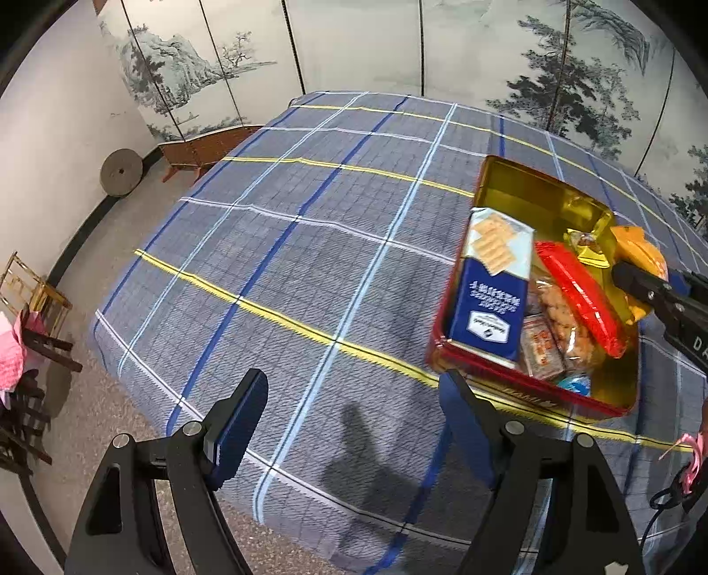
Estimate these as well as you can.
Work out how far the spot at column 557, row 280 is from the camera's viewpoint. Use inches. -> around 6.4 inches
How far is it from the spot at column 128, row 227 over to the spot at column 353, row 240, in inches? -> around 84.4 inches
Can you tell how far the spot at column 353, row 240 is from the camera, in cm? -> around 25.9 centimeters
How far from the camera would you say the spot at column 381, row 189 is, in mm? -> around 296 millimeters
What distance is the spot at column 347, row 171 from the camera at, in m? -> around 0.321 meters
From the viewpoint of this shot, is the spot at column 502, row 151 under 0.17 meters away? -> no
